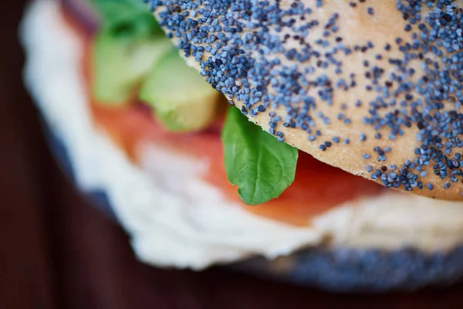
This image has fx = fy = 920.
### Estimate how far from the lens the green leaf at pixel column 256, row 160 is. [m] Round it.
Roughly 0.16 m.

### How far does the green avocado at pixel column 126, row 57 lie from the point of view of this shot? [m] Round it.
Roughly 0.20 m.

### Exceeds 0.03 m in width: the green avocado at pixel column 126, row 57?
No.

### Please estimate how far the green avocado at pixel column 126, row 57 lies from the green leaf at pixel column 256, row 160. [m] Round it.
Roughly 0.05 m.

